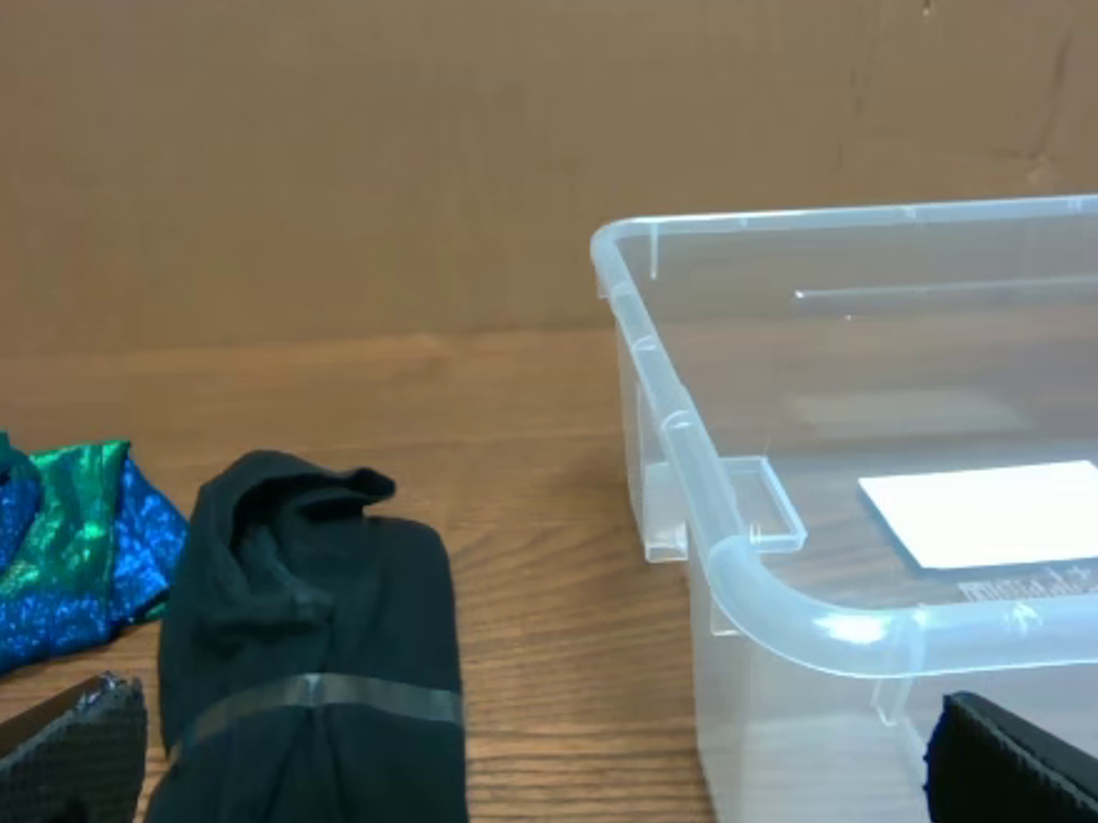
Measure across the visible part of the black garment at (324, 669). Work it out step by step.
Actual size ≈ 11.1 cm
Edges: (161, 669), (458, 669)
Size in the image = 458 − 161 = 297 px
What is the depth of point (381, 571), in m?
0.33
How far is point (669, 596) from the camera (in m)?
0.36
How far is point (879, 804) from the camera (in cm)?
21.0
